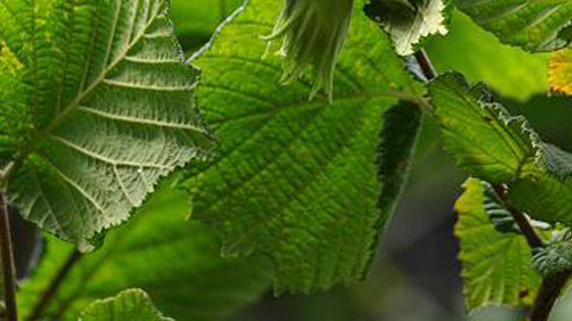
[request] Distance from camera to the green leaf at pixel column 302, row 150: does it exceed 120 cm?
[reply] no
[request] How far are the green leaf at pixel column 302, row 150 and the thin twig at pixel column 518, row 217 from each other in centimeters?
[reply] Best guess: 5.4 cm.
[request] So how far away from us is the thin twig at pixel column 518, row 217 in this picture in centimeters?
[reply] Its depth is about 52.2 cm.
